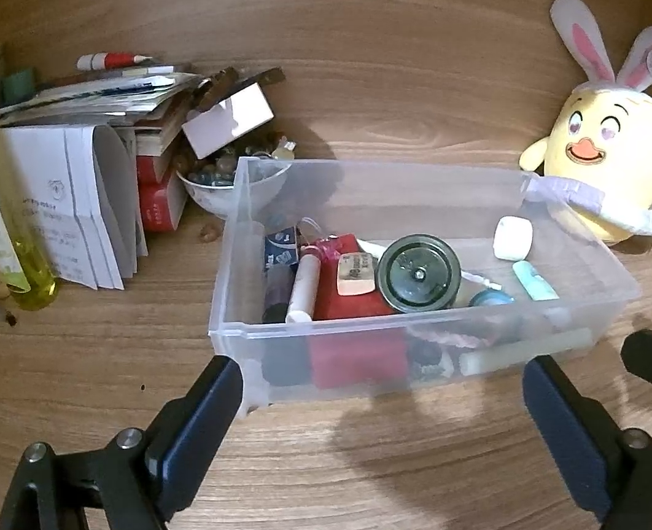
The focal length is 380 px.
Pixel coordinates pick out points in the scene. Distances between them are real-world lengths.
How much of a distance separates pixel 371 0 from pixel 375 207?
7.94 inches

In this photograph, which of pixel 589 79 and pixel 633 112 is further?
pixel 589 79

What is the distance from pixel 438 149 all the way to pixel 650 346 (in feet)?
1.13

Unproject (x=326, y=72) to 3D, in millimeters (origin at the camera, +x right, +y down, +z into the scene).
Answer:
(-4, -187, 336)

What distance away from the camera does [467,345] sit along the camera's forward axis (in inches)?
7.43

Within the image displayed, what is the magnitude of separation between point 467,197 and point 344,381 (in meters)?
0.20

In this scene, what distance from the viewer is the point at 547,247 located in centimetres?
28.6

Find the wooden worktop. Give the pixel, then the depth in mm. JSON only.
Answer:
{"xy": [384, 505], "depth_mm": 164}

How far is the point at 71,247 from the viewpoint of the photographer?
0.24 metres

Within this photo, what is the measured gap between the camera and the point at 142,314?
0.25 m

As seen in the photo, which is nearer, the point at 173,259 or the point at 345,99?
the point at 173,259

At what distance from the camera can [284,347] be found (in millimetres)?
164

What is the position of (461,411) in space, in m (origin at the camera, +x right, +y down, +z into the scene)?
(0.080, 0.090, 0.207)

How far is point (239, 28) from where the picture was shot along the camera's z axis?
297 mm

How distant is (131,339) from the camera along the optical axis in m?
0.24

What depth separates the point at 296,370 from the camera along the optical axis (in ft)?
0.59

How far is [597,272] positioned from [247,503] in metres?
0.27
